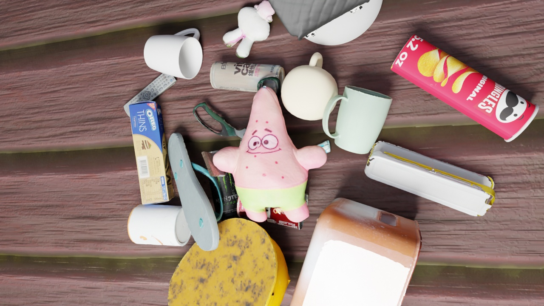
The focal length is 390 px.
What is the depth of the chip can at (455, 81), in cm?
63.8
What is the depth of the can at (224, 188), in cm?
77.3
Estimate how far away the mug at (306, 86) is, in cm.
69.1
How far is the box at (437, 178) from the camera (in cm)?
67.1
